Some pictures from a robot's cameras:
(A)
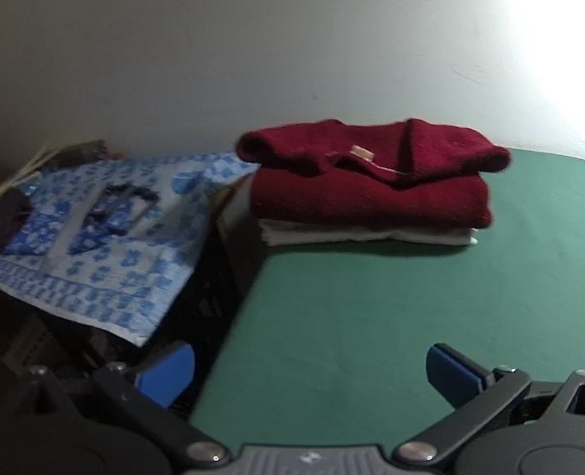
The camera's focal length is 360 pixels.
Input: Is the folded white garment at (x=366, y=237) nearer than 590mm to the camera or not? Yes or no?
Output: yes
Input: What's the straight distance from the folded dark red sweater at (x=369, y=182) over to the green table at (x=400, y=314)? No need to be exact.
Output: 150mm
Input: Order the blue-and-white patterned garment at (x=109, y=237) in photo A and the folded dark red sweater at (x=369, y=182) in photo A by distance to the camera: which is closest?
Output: the folded dark red sweater
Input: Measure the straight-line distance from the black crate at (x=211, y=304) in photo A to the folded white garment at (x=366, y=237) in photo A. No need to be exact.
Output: 508mm
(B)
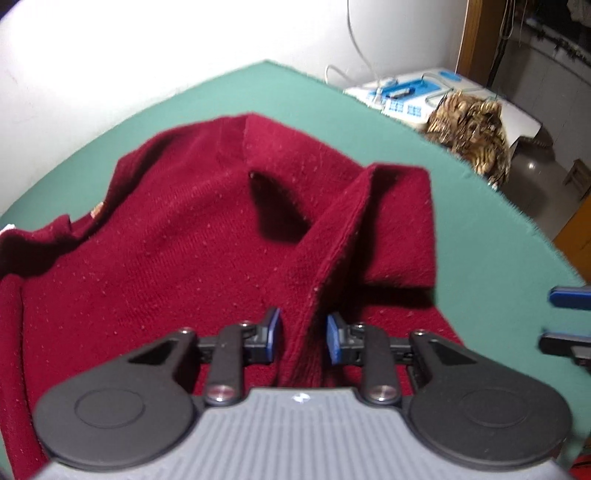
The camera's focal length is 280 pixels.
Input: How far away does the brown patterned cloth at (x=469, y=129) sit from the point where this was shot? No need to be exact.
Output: 440mm
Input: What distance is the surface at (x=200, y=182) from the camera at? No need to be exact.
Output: 260mm
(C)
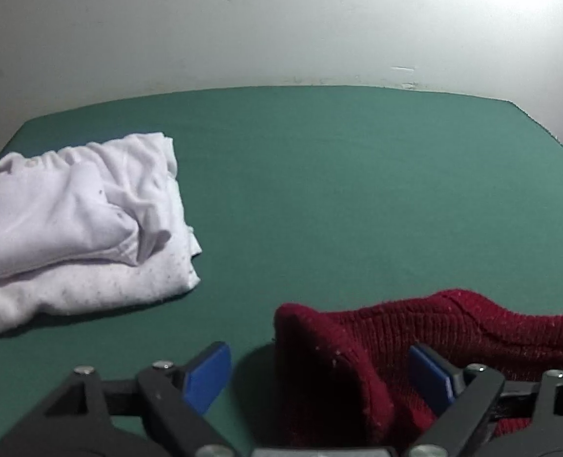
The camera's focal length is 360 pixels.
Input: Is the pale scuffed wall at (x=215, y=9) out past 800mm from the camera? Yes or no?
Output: no
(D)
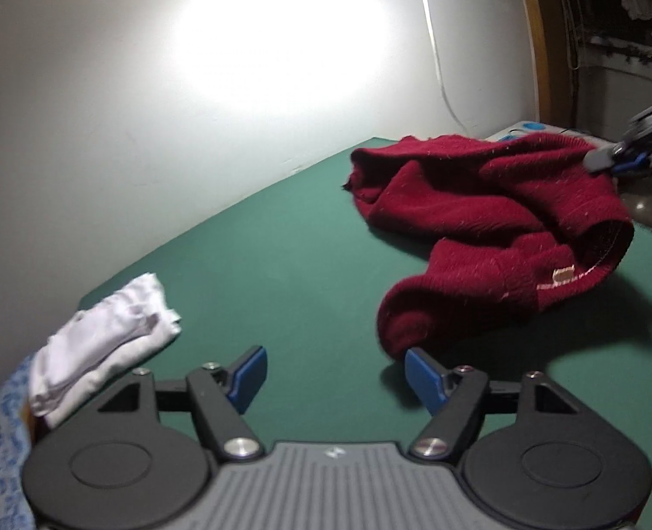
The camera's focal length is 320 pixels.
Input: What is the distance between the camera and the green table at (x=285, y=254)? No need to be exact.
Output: 450mm
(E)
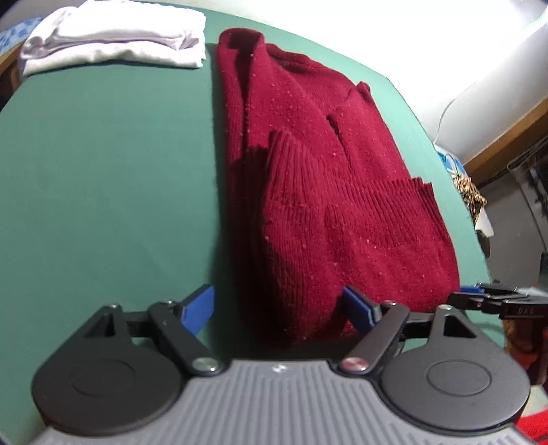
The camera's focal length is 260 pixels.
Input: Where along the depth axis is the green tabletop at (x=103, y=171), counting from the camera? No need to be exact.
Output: 164mm
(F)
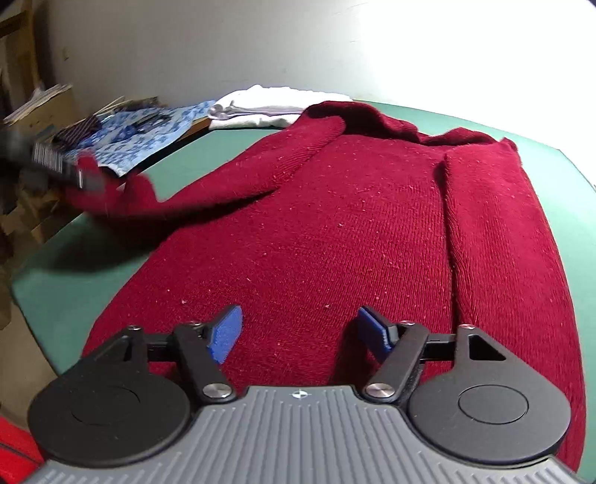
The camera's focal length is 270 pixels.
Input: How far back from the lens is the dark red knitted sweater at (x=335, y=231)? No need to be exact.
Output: 212mm
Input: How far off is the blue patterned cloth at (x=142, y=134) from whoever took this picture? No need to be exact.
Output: 611mm
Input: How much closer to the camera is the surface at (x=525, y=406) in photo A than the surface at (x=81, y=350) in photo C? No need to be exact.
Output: 107mm
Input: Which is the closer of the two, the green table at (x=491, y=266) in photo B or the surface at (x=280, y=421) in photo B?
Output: the surface at (x=280, y=421) in photo B
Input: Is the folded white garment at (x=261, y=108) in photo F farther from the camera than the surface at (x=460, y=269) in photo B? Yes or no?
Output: yes
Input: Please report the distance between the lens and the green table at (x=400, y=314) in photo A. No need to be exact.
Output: 327mm
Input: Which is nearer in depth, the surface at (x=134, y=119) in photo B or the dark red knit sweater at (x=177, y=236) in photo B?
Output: the dark red knit sweater at (x=177, y=236) in photo B
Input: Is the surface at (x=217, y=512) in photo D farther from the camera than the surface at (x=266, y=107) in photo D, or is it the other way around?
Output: the surface at (x=266, y=107) in photo D
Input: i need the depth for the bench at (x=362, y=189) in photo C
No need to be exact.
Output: 306mm
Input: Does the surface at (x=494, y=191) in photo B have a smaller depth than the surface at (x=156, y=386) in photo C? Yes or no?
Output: no
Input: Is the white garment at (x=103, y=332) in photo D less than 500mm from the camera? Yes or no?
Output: yes
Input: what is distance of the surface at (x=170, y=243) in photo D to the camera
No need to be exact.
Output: 599mm
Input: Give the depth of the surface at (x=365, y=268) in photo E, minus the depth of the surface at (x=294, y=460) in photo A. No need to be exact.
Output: 113mm
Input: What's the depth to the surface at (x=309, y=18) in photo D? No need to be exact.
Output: 557mm
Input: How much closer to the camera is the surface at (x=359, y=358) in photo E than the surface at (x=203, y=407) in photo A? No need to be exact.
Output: 223mm
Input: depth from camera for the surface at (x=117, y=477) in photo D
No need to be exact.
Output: 43mm
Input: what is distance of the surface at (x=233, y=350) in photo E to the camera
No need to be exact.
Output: 153mm
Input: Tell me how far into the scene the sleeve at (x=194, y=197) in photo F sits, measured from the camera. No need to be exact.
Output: 223mm
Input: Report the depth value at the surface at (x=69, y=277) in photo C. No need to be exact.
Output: 189mm
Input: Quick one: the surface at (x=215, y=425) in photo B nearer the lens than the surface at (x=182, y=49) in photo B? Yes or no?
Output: yes
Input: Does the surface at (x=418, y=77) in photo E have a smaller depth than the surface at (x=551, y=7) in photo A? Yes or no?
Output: no
